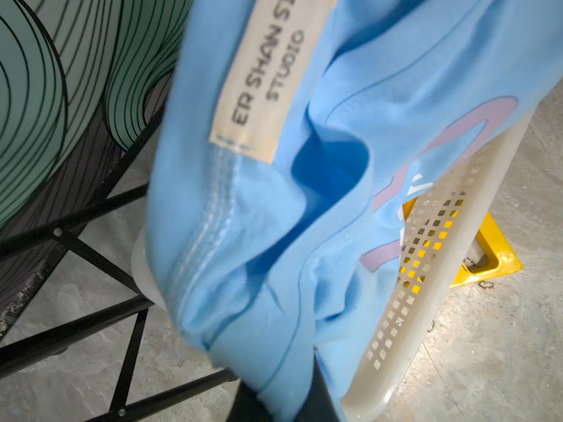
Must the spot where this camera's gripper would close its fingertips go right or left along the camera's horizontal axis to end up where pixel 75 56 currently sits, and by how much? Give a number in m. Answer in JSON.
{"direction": "left", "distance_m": 0.220}

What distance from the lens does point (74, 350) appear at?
0.344m

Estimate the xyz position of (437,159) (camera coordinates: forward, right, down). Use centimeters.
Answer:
(12.4, 8.3, -2.6)

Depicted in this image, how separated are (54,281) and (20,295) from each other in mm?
47

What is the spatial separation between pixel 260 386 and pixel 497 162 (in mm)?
241

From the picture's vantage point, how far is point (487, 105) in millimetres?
104

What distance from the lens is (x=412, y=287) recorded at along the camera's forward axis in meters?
0.211

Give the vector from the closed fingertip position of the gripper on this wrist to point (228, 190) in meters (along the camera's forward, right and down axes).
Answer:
(-0.040, -0.013, -0.055)

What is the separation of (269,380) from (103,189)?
0.412 m

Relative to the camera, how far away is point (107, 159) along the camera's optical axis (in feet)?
1.159

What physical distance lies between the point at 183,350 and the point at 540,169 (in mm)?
508

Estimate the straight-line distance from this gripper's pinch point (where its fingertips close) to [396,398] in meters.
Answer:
0.295

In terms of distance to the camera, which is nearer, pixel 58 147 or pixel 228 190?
pixel 228 190

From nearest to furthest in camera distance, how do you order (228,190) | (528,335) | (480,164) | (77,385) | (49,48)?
(228,190)
(480,164)
(49,48)
(528,335)
(77,385)

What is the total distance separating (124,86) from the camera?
1.025 ft

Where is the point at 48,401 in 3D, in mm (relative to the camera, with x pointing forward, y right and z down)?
(344, -340, 260)

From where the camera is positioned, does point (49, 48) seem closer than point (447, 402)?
Yes

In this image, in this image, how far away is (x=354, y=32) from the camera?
68 mm

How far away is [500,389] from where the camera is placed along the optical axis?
0.914ft

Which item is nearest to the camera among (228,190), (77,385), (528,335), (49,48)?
(228,190)

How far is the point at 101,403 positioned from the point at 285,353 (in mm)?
429

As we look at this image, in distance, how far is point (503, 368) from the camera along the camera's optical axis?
280mm

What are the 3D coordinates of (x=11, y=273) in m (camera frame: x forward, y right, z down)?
(0.324, -0.369, 0.080)

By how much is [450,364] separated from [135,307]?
1.285ft

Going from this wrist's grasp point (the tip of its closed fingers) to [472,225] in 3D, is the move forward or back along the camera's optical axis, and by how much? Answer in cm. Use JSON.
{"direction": "forward", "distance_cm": 10.0}

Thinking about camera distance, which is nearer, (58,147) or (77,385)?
(58,147)

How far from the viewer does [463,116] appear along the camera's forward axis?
0.337 ft
